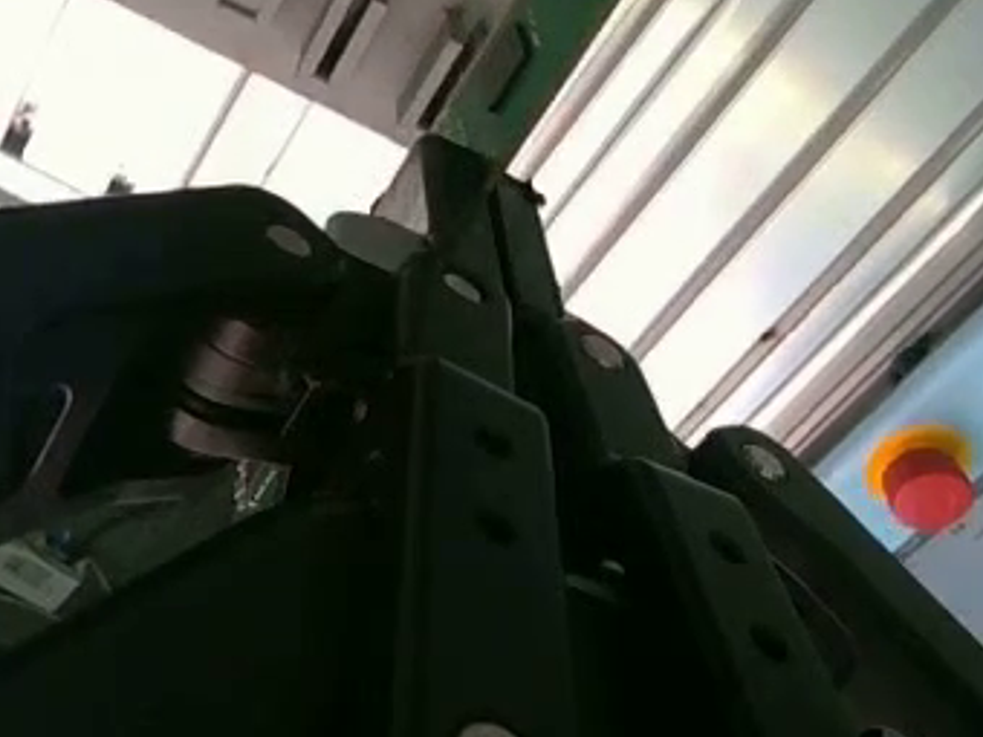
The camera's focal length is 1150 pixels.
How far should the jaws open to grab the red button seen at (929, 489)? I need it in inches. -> 1.1 inches.
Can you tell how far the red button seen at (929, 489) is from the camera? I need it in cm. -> 40.2 centimetres.
